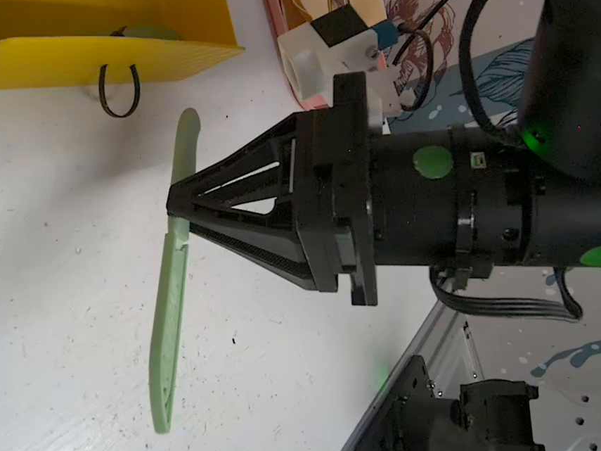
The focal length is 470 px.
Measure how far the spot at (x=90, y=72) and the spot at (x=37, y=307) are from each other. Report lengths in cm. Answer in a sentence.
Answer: They're about 13.2cm apart.
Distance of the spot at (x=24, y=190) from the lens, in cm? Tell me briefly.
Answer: Depth: 24.1cm.
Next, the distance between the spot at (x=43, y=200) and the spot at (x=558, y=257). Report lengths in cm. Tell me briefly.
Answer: Best guess: 24.8cm.
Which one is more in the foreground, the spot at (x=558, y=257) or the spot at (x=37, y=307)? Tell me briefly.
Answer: The spot at (x=558, y=257).
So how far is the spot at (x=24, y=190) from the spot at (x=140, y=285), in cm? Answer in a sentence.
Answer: I get 9.5cm.
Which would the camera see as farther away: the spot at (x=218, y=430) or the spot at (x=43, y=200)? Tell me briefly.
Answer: The spot at (x=218, y=430), by depth.
